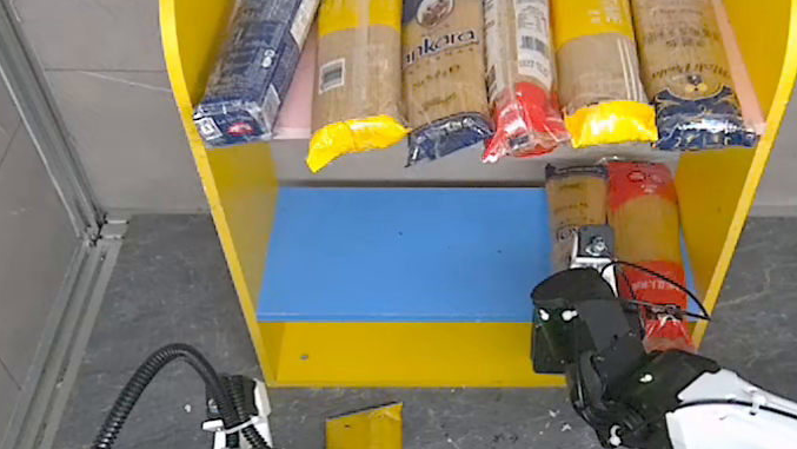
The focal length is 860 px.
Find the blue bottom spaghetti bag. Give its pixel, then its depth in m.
(697, 100), 0.701 m
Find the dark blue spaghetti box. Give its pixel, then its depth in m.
(260, 25), 0.751 m
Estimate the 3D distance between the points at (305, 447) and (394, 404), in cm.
11.5
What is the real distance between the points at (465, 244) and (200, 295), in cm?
39.2
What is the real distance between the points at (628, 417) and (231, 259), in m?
0.438
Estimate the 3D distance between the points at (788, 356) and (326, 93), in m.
0.685
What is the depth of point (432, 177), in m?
1.229
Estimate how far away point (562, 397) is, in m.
1.040
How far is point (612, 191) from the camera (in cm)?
102.5
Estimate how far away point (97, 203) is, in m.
1.250
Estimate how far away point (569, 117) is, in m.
0.702
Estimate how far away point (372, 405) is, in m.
1.024
